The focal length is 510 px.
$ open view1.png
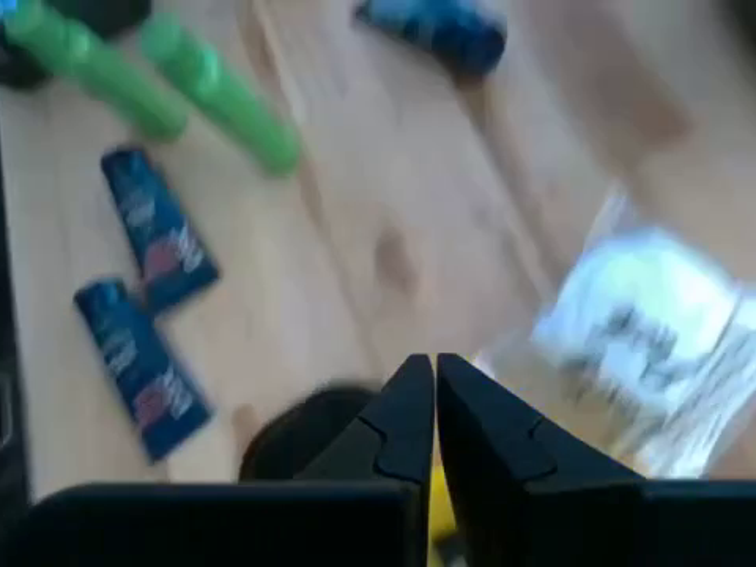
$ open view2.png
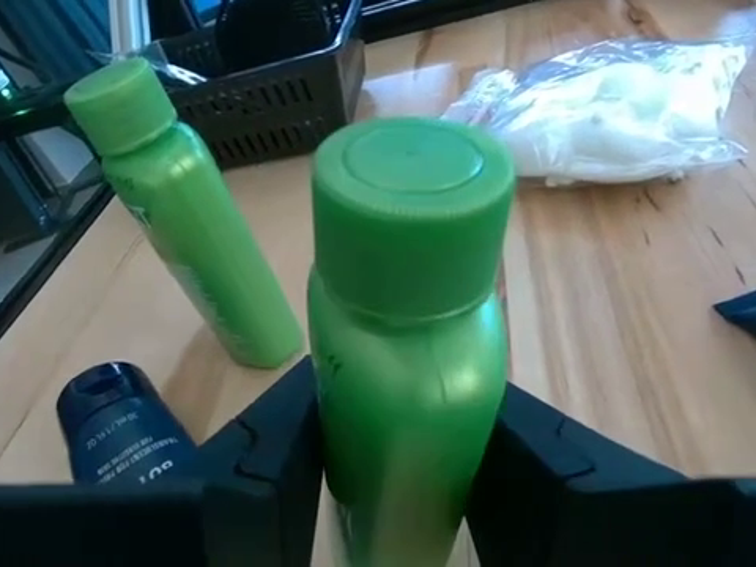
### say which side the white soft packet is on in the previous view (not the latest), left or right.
right

